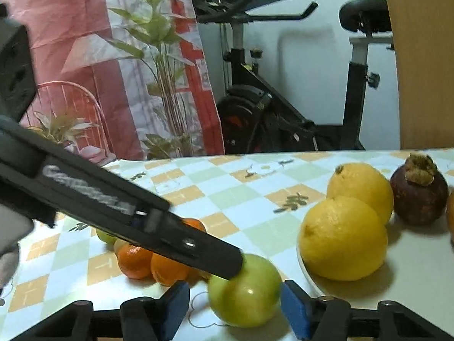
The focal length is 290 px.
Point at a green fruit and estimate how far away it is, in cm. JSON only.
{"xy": [246, 301], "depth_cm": 12.7}
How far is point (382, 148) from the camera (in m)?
1.04
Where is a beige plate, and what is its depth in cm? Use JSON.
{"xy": [416, 266], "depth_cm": 16.8}
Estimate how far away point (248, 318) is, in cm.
12.9
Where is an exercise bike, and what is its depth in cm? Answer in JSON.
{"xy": [259, 119], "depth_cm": 113.0}
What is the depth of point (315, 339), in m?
0.07
